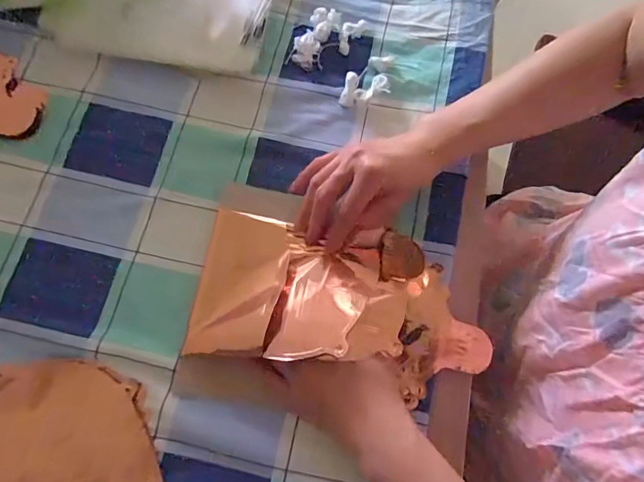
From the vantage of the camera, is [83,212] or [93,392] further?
[83,212]

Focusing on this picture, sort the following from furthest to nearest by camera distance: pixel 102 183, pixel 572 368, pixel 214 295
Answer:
pixel 102 183
pixel 214 295
pixel 572 368

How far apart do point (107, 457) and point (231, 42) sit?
39.6 centimetres

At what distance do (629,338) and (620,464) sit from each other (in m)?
0.076

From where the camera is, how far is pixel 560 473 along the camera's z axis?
0.309 metres

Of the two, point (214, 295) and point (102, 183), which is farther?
point (102, 183)

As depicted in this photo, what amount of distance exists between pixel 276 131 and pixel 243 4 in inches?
5.78

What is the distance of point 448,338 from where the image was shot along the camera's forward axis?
364mm

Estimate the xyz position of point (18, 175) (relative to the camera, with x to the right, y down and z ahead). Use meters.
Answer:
(-0.287, -0.062, 0.403)

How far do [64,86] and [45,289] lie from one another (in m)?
0.209

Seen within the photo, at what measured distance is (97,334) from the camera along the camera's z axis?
357 mm

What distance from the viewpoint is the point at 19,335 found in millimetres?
355

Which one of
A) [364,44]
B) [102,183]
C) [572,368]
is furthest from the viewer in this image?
[364,44]

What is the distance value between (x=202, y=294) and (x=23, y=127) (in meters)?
0.252

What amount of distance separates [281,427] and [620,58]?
1.345 feet

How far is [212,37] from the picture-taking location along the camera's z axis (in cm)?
44.1

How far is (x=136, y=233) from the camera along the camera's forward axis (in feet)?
1.289

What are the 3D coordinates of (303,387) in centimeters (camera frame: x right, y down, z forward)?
(-1.5, 12.0, 34.8)

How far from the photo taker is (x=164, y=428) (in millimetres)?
338

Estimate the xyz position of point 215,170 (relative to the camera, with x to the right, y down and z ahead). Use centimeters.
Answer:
(-10.4, -6.9, 41.4)

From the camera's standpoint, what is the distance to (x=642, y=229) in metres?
0.280

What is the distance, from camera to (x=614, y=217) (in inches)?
12.18

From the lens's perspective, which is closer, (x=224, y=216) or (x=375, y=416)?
(x=375, y=416)
